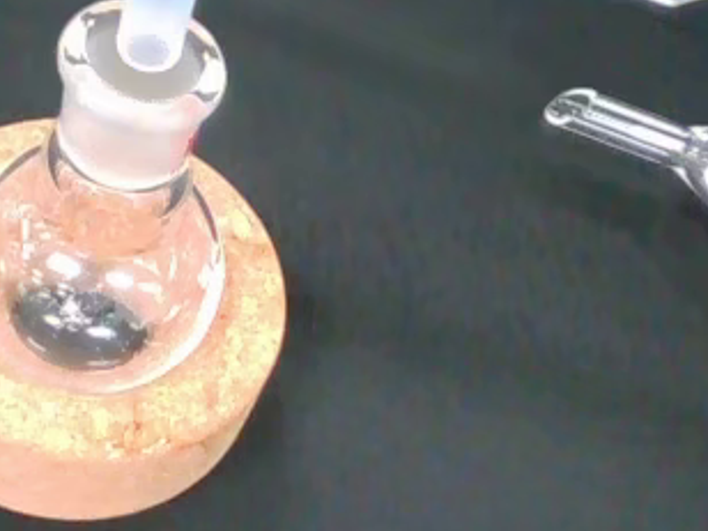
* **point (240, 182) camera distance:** 334 mm
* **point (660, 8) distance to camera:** 417 mm
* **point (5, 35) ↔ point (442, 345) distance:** 127 mm
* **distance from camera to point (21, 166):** 263 mm
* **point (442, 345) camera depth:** 326 mm
